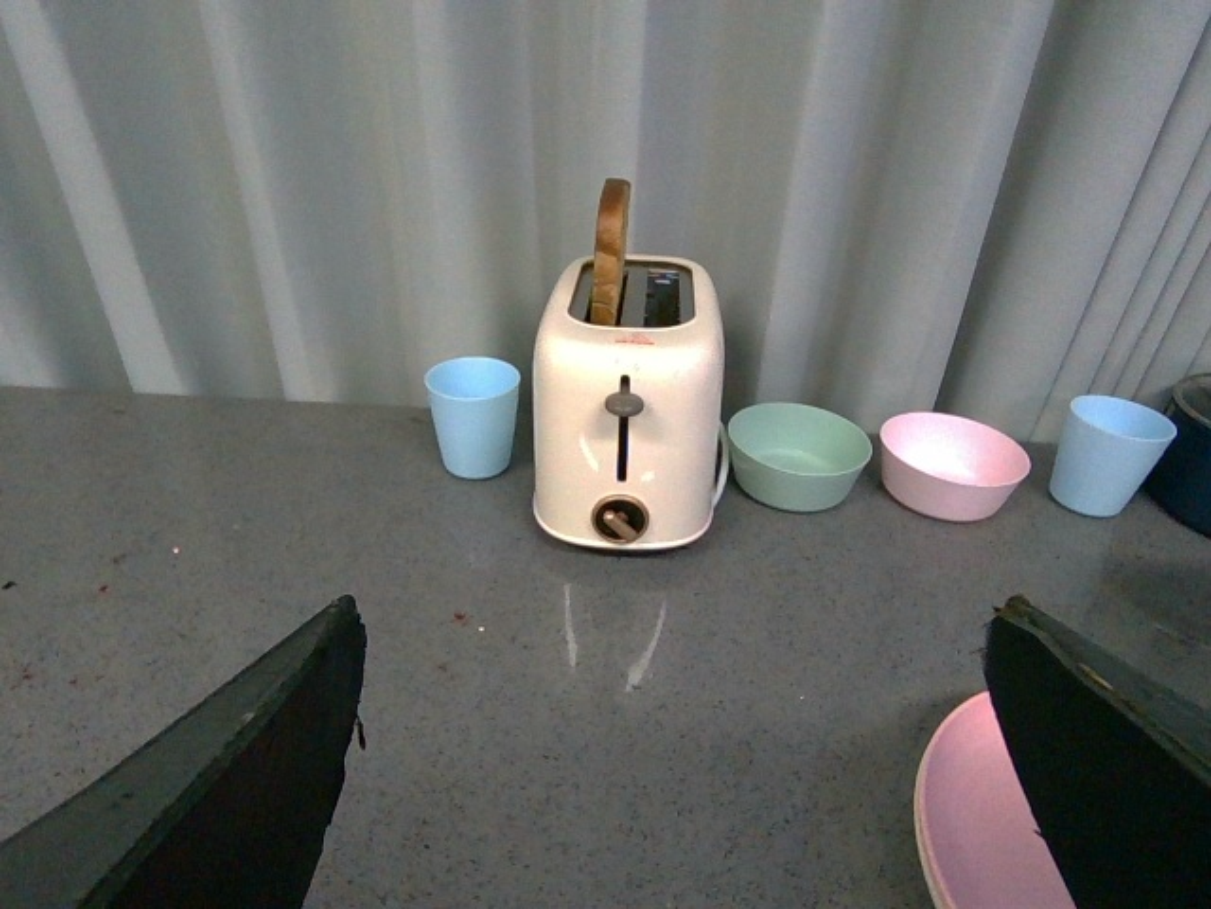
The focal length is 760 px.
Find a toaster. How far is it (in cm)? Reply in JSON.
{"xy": [629, 389], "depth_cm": 47.5}
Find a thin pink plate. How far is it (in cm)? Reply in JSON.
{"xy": [973, 872], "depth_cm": 35.3}
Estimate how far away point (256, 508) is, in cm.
59.8
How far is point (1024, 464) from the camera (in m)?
0.61
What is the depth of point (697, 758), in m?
0.41
